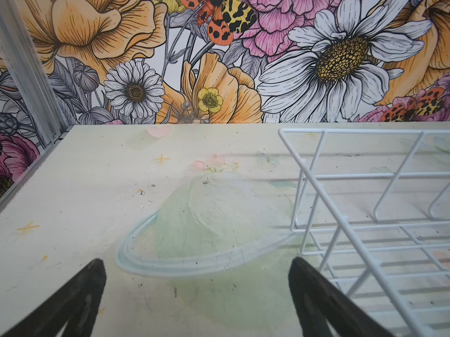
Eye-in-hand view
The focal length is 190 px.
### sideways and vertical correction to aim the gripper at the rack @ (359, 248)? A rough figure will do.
right by 9 centimetres, up by 0 centimetres

